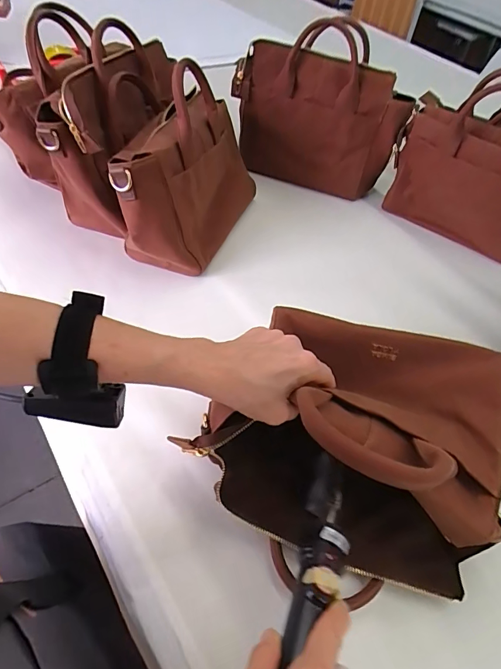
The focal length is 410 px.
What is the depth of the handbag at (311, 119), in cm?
74.8
